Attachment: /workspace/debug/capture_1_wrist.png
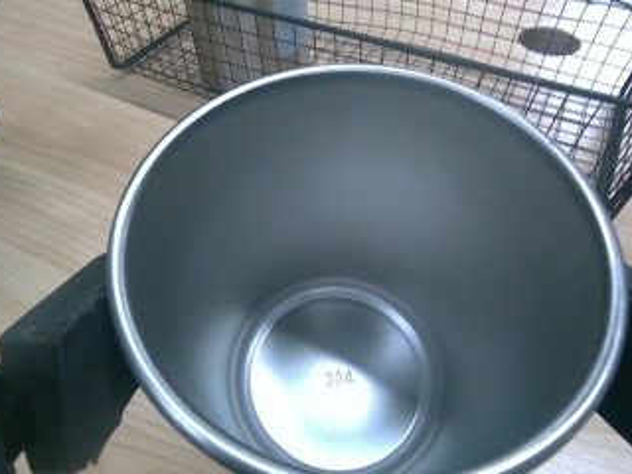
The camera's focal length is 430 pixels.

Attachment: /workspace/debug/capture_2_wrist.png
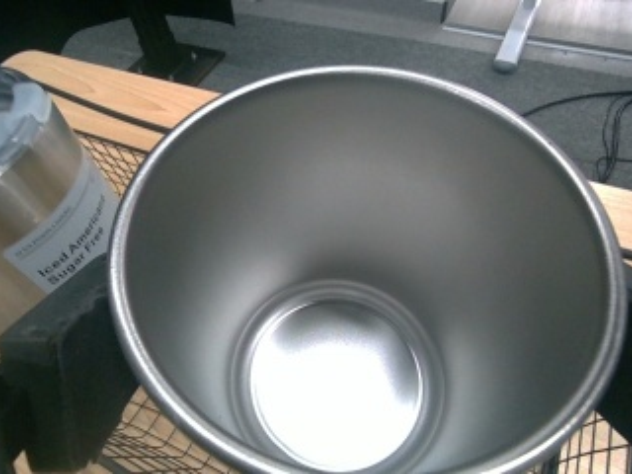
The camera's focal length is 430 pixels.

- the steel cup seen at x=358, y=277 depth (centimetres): 12
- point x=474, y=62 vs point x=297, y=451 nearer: point x=297, y=451
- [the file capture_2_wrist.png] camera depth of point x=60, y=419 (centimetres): 6
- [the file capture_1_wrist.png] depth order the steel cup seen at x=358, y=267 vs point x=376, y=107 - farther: steel cup seen at x=358, y=267
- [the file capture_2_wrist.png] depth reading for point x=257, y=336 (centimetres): 11
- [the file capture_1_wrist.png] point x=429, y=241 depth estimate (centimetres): 10
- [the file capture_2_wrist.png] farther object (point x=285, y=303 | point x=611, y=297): point x=285, y=303
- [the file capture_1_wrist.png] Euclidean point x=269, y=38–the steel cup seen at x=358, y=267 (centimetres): 23
